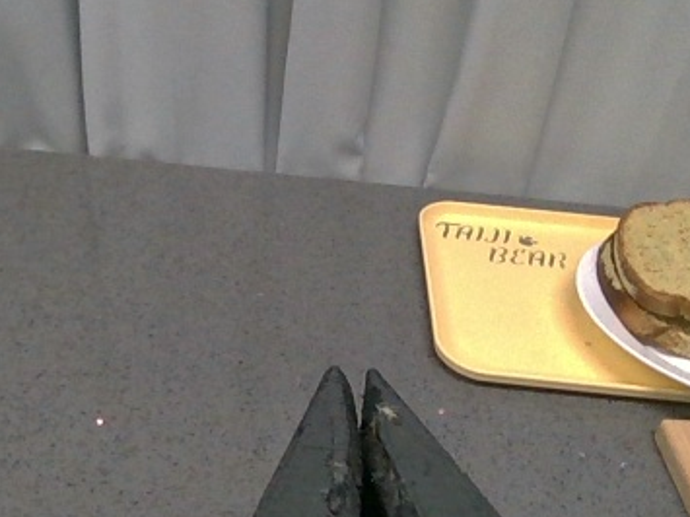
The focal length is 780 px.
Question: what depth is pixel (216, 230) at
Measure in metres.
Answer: 0.663

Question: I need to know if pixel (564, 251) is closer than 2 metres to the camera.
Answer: yes

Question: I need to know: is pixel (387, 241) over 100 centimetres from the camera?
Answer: no

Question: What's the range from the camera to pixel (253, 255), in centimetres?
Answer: 63.7

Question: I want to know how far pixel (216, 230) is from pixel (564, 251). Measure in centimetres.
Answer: 30.0

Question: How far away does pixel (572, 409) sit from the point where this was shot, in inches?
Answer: 20.7

